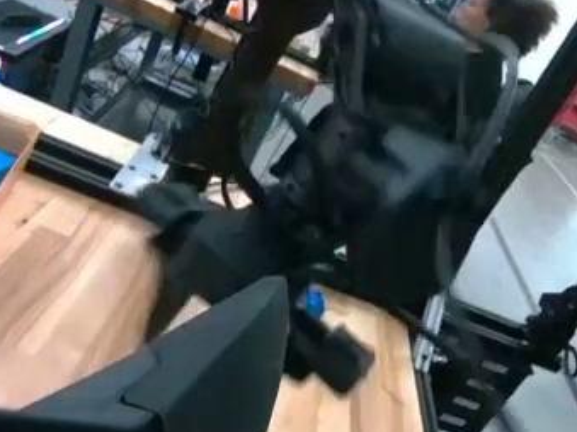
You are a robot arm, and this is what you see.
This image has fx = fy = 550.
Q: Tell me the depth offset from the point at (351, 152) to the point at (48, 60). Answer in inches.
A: 68.3
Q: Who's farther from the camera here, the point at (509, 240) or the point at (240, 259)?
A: point at (509, 240)
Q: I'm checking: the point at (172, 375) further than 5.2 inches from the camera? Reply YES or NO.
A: NO
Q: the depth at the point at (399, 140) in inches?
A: 11.4
